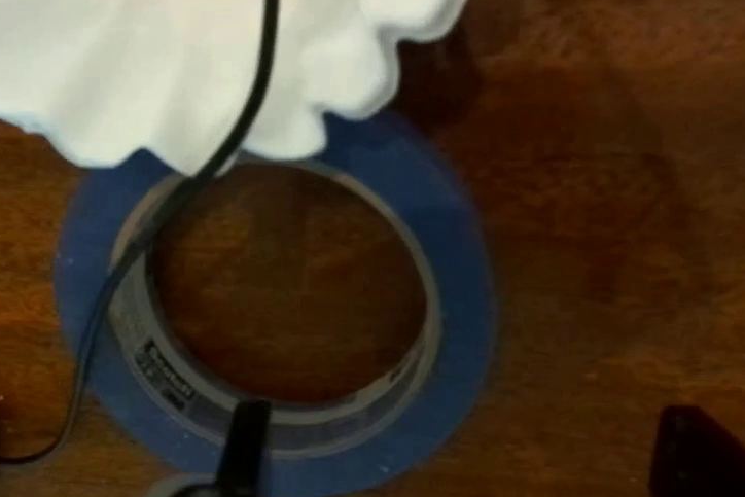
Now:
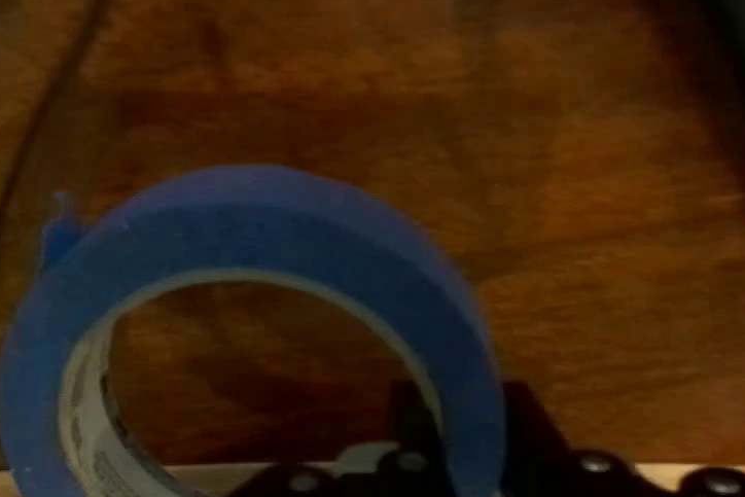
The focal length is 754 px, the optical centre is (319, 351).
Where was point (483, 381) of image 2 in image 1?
moved
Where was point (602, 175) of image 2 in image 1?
out of view
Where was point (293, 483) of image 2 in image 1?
on the gripper
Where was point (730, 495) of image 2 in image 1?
on the gripper
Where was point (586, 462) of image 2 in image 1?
on the gripper
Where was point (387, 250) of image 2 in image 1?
moved
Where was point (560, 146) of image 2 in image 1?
out of view
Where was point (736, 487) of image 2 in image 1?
on the gripper
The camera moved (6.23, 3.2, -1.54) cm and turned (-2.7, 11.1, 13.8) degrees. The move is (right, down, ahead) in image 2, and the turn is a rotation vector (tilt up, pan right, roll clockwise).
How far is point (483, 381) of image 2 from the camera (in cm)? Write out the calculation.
Same point in image 1: it moved, so can't triangulate
Depth by eye ≈ 14.5 cm
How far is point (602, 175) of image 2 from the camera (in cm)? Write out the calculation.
Same point in image 1: out of view, so can't triangulate
Depth by eye ≈ 24.1 cm
